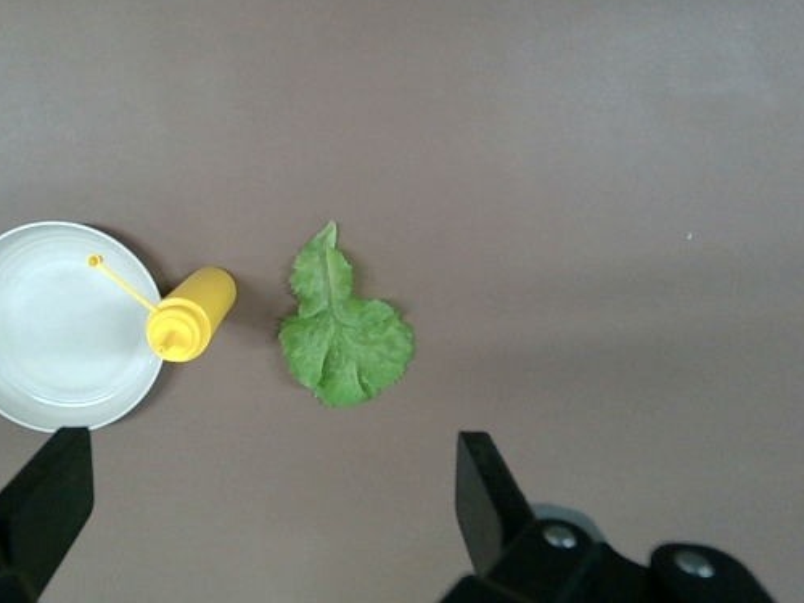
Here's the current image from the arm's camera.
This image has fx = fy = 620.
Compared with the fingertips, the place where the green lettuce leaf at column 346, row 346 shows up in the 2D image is higher.
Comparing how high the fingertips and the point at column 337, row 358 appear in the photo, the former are lower.
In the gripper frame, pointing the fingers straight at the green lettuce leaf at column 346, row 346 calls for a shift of 4 cm to the right and 10 cm down.
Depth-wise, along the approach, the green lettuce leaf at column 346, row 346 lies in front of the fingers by 40 cm.
